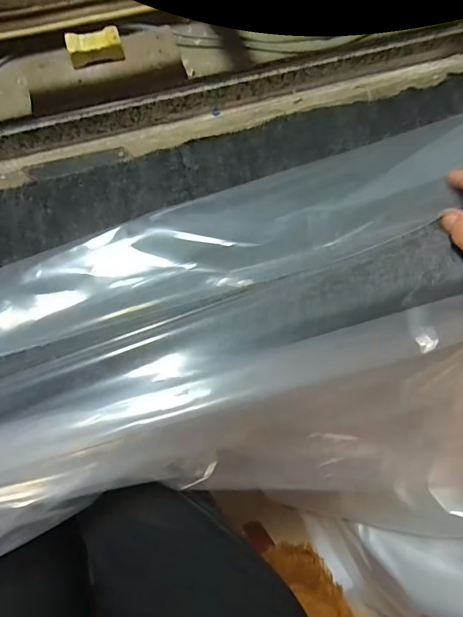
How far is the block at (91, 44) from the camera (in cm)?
35.9
